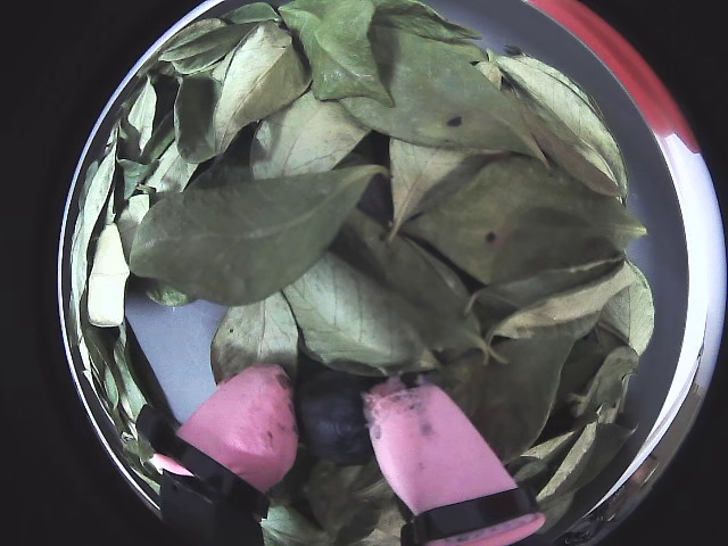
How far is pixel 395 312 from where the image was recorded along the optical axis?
0.089 m

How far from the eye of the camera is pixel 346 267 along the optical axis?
8.8 cm

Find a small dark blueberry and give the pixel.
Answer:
[332, 425]
